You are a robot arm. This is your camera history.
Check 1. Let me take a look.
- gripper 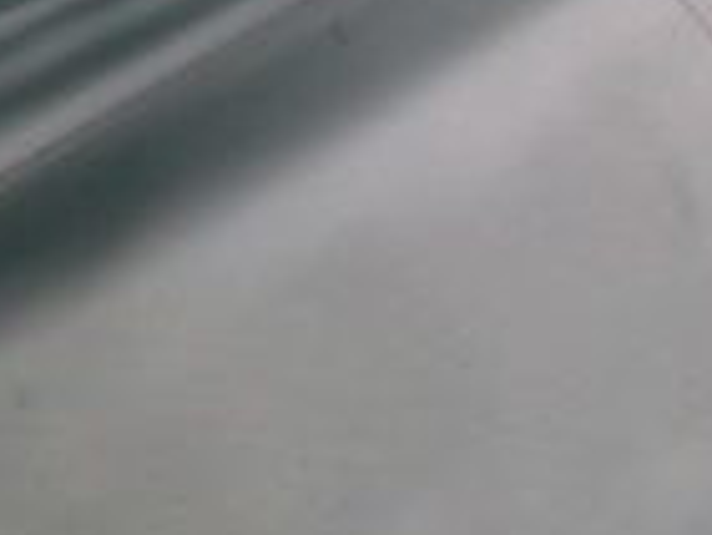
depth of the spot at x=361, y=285 About 12.9cm.
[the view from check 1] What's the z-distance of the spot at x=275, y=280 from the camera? I'd estimate 12.8cm.
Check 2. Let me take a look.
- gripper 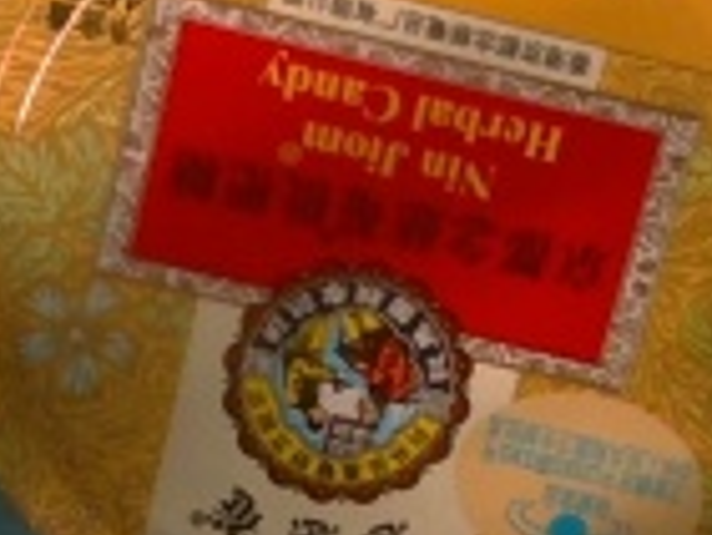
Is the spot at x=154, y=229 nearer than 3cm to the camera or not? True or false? False
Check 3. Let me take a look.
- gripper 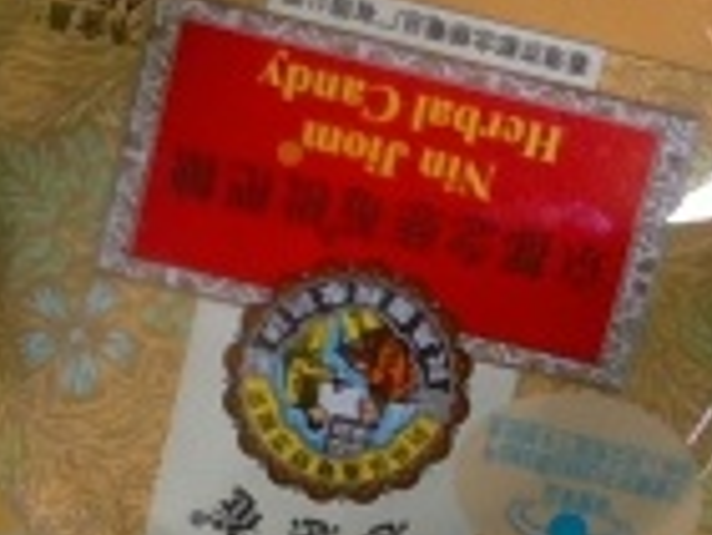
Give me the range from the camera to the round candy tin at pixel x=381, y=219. 8.0cm, roughly.
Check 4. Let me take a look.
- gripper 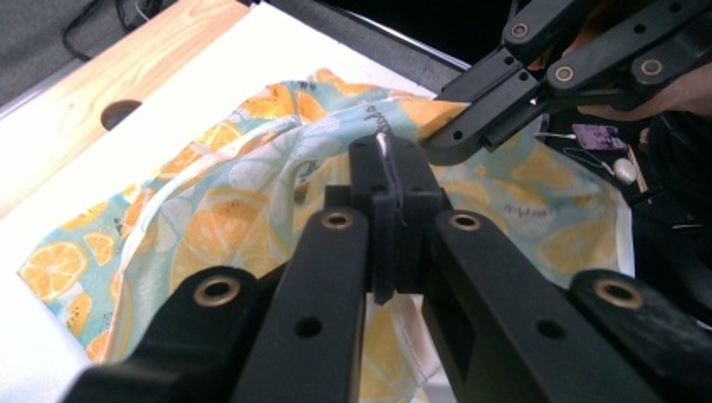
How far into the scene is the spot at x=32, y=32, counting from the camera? The camera is 112.5cm from the spot at x=32, y=32.
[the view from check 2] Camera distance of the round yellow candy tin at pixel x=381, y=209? Somewhere near 7.5cm.
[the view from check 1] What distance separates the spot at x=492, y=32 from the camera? About 14.1cm from the camera.
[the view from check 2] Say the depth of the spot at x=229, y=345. The depth is 7.7cm.
